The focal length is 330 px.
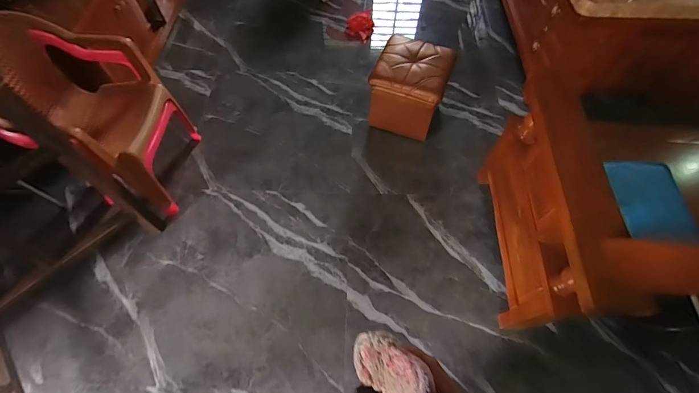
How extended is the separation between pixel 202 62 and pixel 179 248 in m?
1.308

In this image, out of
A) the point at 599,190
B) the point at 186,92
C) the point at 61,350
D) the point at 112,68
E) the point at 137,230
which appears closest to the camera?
the point at 599,190

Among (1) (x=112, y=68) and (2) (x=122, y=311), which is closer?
(2) (x=122, y=311)

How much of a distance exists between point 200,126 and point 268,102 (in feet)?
1.272

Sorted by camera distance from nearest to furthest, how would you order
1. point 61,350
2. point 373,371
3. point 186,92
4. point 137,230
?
1. point 373,371
2. point 61,350
3. point 137,230
4. point 186,92

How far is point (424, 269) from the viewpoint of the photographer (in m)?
1.377

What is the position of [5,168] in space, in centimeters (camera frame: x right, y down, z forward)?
(-142.5, -11.7, 136.9)

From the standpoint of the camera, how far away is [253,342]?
4.035ft

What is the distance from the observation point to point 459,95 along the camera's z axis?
193.9 centimetres

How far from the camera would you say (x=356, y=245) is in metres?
1.410

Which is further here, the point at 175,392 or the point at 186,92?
the point at 186,92

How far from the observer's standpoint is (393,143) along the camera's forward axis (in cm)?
175.2

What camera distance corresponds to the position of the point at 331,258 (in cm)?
138.9

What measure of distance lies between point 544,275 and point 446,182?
704 mm

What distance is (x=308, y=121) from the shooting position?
5.871 ft

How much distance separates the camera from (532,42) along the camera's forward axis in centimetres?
190.6

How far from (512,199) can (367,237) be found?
1.905 feet

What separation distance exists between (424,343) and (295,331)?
1.595 ft

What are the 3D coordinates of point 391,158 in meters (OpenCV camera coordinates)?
(0.218, -0.197, 1.725)

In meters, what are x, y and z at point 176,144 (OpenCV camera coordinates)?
(-0.892, -0.265, 1.701)

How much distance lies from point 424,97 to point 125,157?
121.2cm

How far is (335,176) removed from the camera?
5.213 feet

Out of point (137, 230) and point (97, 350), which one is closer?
point (97, 350)
